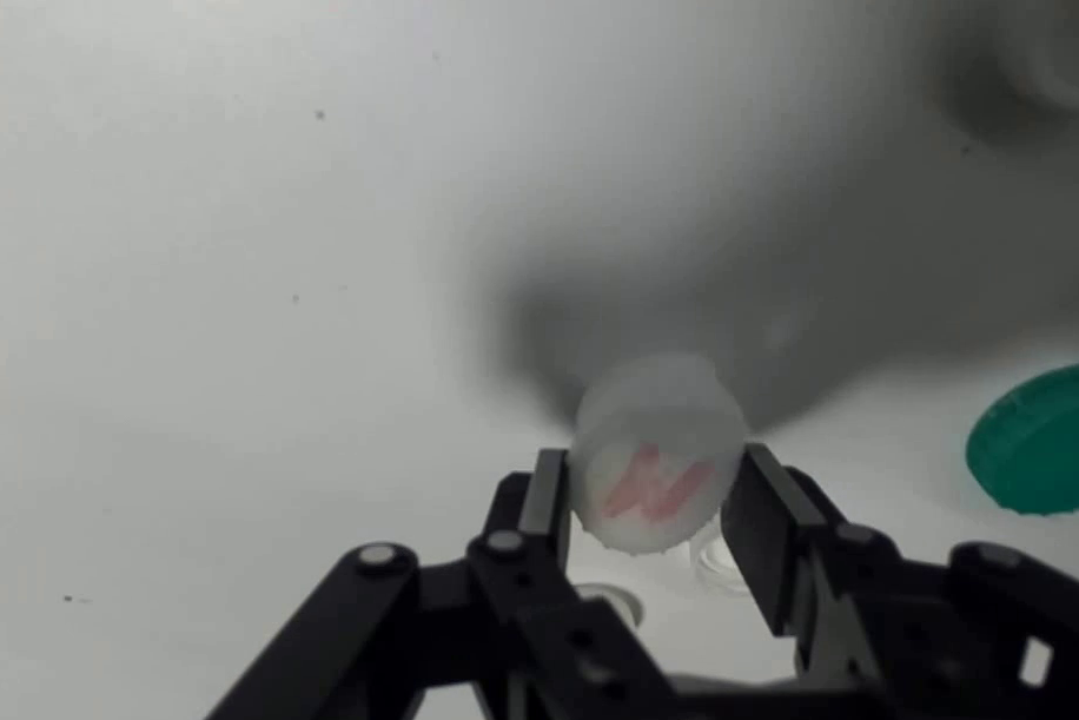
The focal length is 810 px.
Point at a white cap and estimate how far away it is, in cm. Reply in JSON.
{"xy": [659, 435], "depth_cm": 15.6}
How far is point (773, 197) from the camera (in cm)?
14.8
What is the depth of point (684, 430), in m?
0.156
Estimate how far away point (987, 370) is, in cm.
17.4
